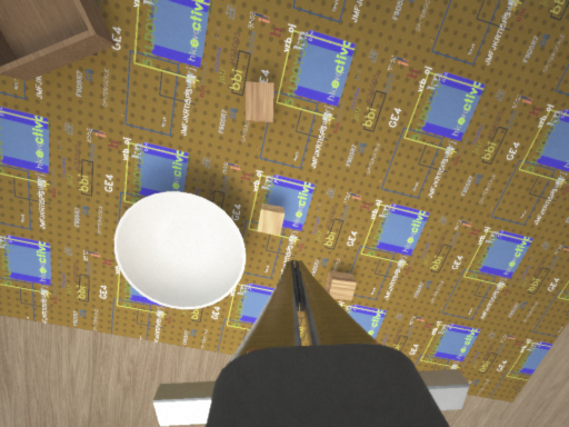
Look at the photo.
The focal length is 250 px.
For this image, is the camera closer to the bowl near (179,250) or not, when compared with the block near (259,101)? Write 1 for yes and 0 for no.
0

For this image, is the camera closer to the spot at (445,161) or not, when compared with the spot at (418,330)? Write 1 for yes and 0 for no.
1

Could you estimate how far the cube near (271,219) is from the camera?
roughly 31.7 cm

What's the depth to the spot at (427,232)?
roughly 36.1 cm

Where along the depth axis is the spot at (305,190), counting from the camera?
roughly 33.8 cm

